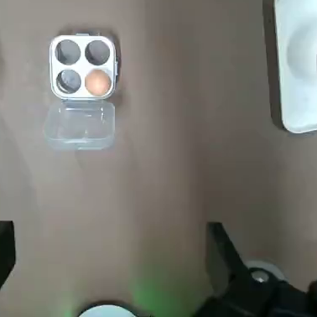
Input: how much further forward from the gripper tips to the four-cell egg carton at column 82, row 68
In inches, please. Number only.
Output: 15.1
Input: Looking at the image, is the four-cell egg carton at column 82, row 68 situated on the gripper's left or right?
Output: left
